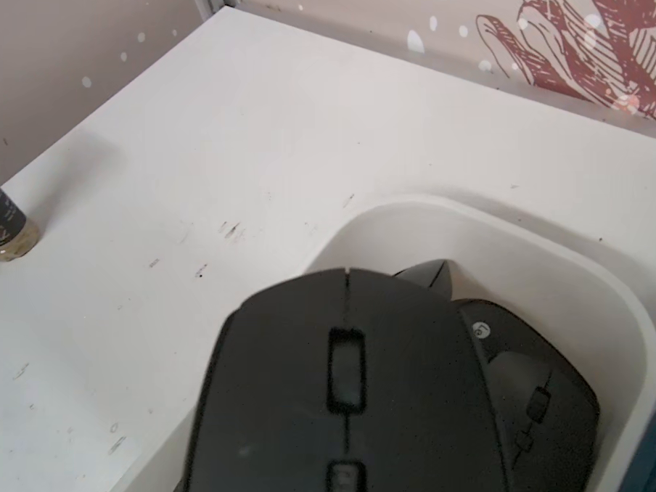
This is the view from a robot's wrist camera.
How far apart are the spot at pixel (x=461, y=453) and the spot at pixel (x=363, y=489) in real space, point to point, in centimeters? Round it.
approximately 2 cm
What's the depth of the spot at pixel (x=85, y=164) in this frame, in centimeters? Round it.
approximately 45 cm
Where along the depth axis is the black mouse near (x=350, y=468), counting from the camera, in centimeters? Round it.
approximately 8 cm
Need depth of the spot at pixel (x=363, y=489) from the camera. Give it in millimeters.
approximately 76 mm
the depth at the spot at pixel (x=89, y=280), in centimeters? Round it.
approximately 37 cm
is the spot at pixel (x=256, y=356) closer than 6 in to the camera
yes
